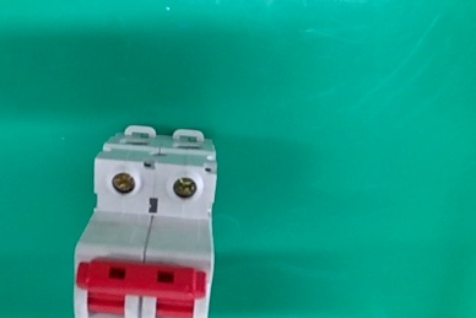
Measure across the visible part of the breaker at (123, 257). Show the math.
Actual size ≈ 3.7 cm
Opposite edges: (75, 254), (212, 263)
Size in pixels = √((212 − 75)² + (263 − 254)²) = 137 px
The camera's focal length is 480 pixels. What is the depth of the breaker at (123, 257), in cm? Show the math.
Distance from the camera = focal length × actual size ÷ size in pixels = 480 × 3.7 ÷ 137 = 13.0 cm
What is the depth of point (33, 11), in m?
0.167
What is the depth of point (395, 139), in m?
0.175
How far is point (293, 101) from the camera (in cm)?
17.3
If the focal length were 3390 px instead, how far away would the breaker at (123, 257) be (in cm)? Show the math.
Distance from the camera = focal length × actual size ÷ size in pixels = 3390 × 3.7 ÷ 137 = 91.6 cm
